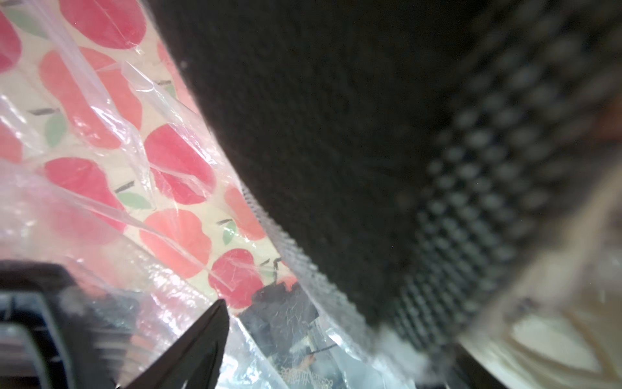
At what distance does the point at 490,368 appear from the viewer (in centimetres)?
9.9

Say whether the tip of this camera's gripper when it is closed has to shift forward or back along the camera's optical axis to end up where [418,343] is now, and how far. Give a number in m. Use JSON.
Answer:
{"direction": "back", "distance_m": 0.040}

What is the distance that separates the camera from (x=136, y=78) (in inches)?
18.29

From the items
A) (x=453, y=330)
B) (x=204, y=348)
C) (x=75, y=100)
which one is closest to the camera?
(x=453, y=330)

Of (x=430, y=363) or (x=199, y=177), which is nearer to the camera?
(x=430, y=363)

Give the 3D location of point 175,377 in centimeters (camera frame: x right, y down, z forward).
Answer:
(-4.1, 5.2, 6.5)

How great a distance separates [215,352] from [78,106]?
585mm

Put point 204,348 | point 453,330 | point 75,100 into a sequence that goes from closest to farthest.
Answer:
point 453,330 < point 204,348 < point 75,100

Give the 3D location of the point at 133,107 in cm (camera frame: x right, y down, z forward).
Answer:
(-38.5, -16.6, 47.1)

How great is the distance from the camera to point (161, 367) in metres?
0.063

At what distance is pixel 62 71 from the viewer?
0.412 metres

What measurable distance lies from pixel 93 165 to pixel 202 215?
236 mm

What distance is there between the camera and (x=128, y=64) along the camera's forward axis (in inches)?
17.91

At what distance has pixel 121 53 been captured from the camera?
0.447 m

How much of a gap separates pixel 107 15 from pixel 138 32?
0.164 feet

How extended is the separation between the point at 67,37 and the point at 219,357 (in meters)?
0.621

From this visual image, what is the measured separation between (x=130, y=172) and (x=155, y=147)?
0.243 ft

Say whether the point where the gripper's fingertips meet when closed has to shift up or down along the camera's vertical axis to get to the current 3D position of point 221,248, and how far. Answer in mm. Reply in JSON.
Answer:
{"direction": "down", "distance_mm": 105}

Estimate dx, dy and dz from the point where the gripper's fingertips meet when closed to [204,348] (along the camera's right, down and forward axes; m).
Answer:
(-0.040, 0.004, -0.015)

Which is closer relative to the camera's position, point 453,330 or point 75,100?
point 453,330

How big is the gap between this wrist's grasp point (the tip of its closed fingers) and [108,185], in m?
0.588

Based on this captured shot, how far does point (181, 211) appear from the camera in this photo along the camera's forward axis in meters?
0.550

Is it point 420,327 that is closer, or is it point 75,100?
point 420,327

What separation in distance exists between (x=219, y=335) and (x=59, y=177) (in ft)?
1.932

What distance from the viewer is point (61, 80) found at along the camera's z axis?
16.29 inches

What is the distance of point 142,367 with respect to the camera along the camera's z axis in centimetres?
9.2

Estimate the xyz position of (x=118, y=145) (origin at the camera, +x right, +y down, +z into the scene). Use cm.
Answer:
(-41.8, -8.9, 46.9)
